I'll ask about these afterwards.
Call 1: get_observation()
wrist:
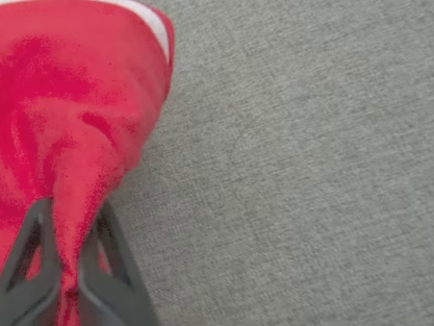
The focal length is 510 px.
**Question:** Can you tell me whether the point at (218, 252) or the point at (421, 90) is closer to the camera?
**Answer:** That's the point at (218, 252).

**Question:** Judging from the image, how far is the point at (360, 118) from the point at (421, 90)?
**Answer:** My estimate is 2.1 centimetres.

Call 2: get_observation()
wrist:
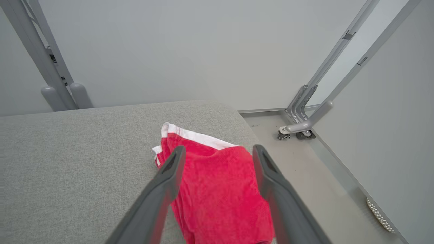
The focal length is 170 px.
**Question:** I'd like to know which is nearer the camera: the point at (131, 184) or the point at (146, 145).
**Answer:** Pretty sure it's the point at (131, 184).

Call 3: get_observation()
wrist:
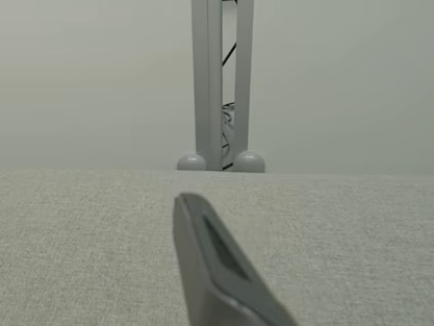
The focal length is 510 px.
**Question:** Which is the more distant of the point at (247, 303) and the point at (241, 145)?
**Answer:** The point at (241, 145) is farther.

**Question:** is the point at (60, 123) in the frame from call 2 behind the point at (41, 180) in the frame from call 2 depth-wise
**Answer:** Yep

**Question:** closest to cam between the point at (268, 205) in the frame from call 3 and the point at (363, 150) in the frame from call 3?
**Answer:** Pretty sure it's the point at (268, 205) in the frame from call 3.

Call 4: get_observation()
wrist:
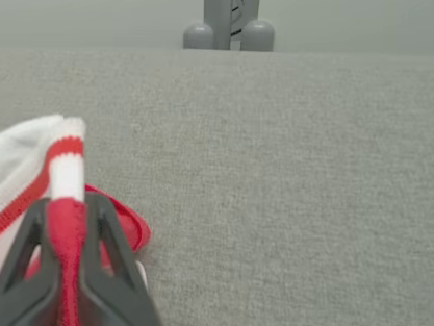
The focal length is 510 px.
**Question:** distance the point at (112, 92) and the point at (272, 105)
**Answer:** Best guess: 10.3 centimetres.

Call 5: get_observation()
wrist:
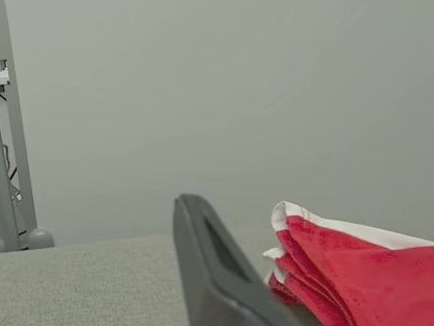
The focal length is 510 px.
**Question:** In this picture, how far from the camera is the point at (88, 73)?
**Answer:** It's about 68.1 centimetres away.

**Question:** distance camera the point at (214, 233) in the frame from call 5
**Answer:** About 9.6 centimetres from the camera.

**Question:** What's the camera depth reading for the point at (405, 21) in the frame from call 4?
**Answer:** The depth is 67.8 centimetres.

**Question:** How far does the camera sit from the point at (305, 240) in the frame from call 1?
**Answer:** Approximately 16.6 centimetres.

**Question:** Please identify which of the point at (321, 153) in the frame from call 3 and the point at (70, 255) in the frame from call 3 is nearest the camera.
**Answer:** Should be the point at (70, 255) in the frame from call 3.

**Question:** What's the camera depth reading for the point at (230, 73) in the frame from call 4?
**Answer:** Maybe 38.2 centimetres.

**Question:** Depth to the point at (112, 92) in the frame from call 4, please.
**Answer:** Maybe 35.0 centimetres.

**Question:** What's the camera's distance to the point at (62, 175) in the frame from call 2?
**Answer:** 20.6 centimetres or so.

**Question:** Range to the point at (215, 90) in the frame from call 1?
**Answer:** It's 19.4 centimetres away.

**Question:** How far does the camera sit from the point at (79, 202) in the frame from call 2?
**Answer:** The depth is 19.1 centimetres.

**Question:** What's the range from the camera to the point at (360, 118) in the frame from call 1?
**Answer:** Around 18.5 centimetres.

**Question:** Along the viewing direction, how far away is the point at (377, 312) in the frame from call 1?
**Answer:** Estimated at 15.7 centimetres.

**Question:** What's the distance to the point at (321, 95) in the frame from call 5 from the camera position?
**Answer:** The camera is 78.3 centimetres from the point at (321, 95) in the frame from call 5.

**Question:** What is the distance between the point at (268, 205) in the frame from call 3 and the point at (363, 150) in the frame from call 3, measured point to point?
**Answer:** I'd say 37.6 centimetres.

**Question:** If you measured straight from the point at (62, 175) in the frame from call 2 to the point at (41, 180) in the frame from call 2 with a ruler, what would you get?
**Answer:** Looks like 2.2 centimetres.

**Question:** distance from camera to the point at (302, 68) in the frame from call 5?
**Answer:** About 76.2 centimetres.

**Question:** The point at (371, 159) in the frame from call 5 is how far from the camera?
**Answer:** It's about 84.0 centimetres away.

